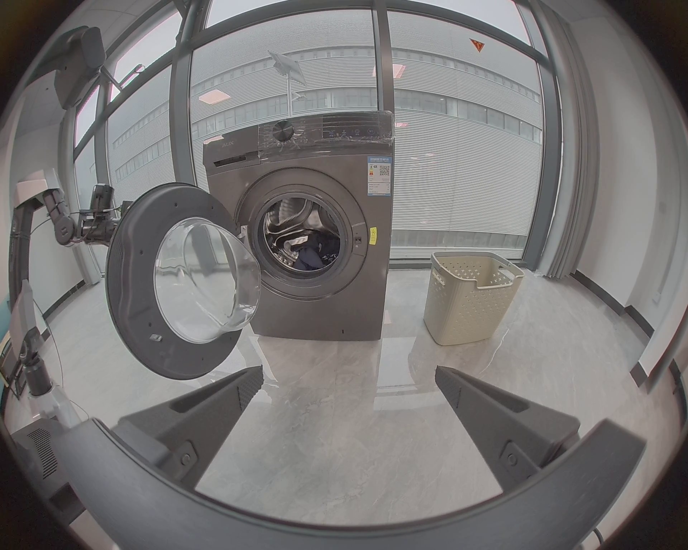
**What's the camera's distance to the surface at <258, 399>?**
In camera coordinates, the surface at <258, 399> has a depth of 552 mm.

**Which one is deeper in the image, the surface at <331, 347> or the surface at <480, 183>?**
Ranking the surface at <480, 183> and the surface at <331, 347> by depth, the farther comes out as the surface at <480, 183>.

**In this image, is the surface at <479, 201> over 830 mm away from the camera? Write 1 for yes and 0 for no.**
1

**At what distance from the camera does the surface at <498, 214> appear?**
Measured from the camera, the surface at <498, 214> is 1210 mm away.

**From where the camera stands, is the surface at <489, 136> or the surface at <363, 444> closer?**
Measured from the camera, the closer of the surface at <489, 136> and the surface at <363, 444> is the surface at <363, 444>.

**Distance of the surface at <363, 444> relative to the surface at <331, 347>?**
The distance separating the surface at <331, 347> and the surface at <363, 444> is roughly 407 mm.

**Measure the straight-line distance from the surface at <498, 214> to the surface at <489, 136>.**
Measured in 3D, the distance from the surface at <498, 214> to the surface at <489, 136> is 615 mm.

